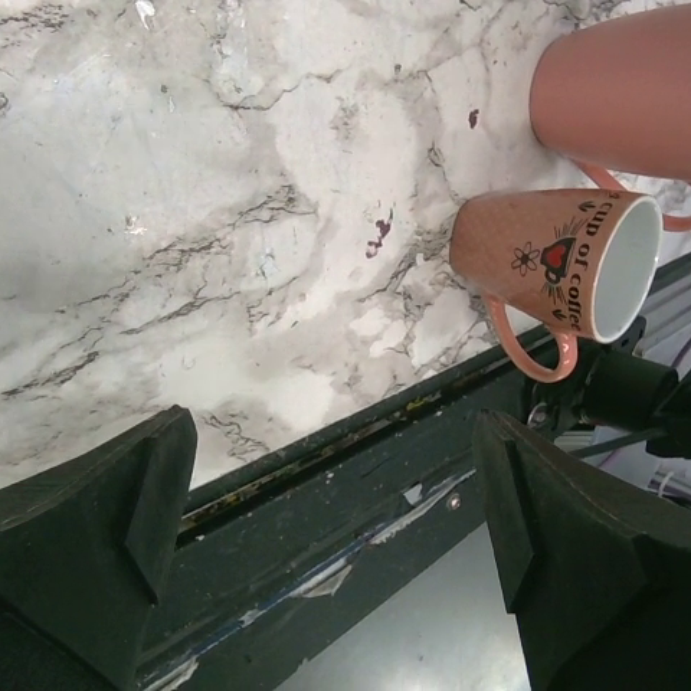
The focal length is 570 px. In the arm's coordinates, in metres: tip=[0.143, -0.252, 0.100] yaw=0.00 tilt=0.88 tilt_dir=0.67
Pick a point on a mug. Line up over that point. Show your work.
Mug: pixel (665, 92)
Where the gripper would land: (174, 339)
Gap right in the picture ≈ 0.210 m
Gap up in the picture ≈ 0.089 m
Picture right, in the arm's axes = (cos(yaw), sin(yaw)) = (cos(0.00), sin(0.00)) = (1.000, 0.000)
Picture up, in the arm's axes = (-sin(yaw), cos(yaw)) = (0.000, 1.000)
Move = gap right × picture right + gap up × picture up = 0.210 × (1.000, 0.000) + 0.089 × (0.000, 1.000) = (0.210, 0.089) m
New position = tip + move = (0.143, -0.252) + (0.210, 0.089) = (0.353, -0.163) m
Distance to move = √(0.210² + 0.089²) = 0.228 m
Lined up before moving (within 0.02 m)? 0.228 ≥ 0.02, so no
